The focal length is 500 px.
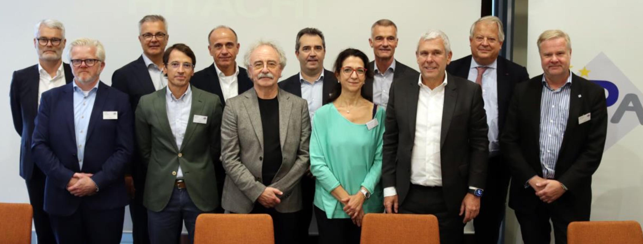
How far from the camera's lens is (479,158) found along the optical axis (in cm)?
268

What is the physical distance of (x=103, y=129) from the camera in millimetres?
2939

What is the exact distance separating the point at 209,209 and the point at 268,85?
2.72ft

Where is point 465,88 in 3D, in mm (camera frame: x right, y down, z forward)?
(777, -182, 2695)

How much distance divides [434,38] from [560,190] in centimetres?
112

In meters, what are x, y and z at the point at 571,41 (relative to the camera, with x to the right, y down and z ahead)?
(1.95, -0.62, 3.89)

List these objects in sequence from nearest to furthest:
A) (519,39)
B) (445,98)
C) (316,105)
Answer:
1. (445,98)
2. (316,105)
3. (519,39)

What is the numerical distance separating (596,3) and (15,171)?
16.8 ft

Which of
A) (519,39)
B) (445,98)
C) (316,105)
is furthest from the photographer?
(519,39)

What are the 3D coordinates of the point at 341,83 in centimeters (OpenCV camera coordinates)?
(11, -22, 292)

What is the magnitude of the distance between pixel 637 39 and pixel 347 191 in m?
2.62

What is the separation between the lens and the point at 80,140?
294 cm

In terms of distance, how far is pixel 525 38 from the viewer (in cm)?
409

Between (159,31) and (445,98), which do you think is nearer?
(445,98)

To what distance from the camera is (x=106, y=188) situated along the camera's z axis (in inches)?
118

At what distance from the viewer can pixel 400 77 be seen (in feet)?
9.40

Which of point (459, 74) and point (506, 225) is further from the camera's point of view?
point (506, 225)

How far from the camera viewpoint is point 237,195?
290cm

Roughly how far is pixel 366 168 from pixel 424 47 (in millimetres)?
740

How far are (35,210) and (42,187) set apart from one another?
200mm

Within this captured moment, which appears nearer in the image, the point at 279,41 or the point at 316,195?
the point at 316,195

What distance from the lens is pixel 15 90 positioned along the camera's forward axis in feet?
11.1

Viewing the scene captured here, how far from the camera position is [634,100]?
3801 millimetres
